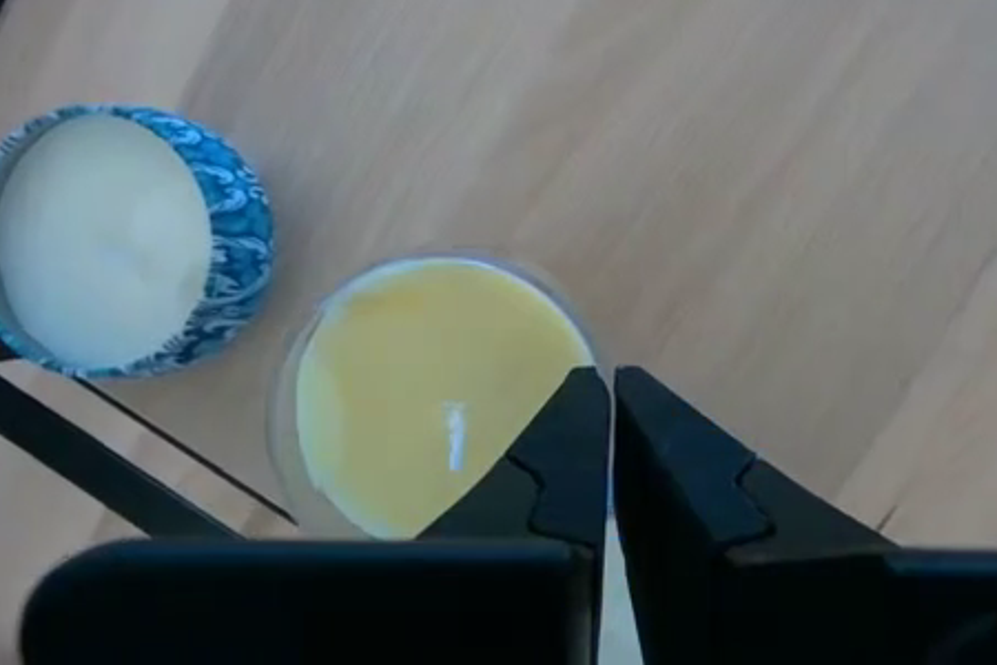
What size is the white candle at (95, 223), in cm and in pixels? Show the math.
Actual size ≈ 5.4 cm
Opposite edges: (62, 123), (141, 358)
Apparent size = √((141 − 62)² + (358 − 123)²) = 248 px
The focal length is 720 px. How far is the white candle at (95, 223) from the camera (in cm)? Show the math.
Distance from the camera = focal length × actual size ÷ apparent size = 720 × 5.4 ÷ 248 = 15.7 cm
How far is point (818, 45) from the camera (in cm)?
17.5
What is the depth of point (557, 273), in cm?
18.0
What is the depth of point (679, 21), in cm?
17.7
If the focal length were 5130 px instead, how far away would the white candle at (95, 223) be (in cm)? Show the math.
Distance from the camera = focal length × actual size ÷ apparent size = 5130 × 5.4 ÷ 248 = 111.7 cm
